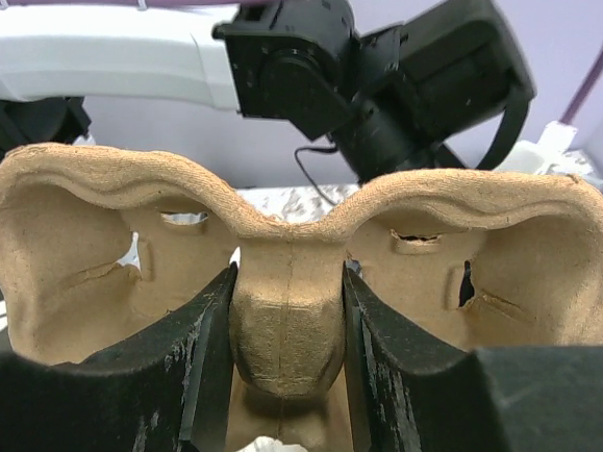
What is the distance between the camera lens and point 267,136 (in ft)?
2.419

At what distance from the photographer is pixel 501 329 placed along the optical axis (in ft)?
0.496

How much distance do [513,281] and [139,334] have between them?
127 mm

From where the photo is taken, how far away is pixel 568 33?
0.604 m

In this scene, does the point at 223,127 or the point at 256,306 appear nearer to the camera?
the point at 256,306

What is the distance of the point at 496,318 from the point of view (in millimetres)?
154

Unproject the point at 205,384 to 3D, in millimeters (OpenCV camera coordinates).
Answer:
(-22, 36, 92)

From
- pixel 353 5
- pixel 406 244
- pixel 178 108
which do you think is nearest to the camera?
pixel 406 244

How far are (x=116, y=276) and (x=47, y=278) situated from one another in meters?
0.026

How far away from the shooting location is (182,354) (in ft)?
0.256

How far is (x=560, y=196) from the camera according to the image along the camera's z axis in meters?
0.112

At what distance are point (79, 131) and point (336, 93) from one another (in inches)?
10.39

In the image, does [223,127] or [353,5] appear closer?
[353,5]

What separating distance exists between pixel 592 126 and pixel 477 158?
21.0cm

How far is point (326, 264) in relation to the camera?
11.7 cm

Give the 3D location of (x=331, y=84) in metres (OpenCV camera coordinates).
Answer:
(0.017, -0.078, 0.224)

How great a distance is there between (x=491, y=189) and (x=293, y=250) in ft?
0.189

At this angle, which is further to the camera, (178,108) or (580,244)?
(178,108)

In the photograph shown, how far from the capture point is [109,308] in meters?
0.167

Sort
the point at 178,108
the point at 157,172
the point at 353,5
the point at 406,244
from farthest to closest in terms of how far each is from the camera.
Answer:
the point at 178,108 > the point at 353,5 > the point at 406,244 > the point at 157,172

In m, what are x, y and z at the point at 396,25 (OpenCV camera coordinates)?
(0.057, -0.120, 0.241)

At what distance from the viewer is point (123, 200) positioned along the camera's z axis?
121 millimetres
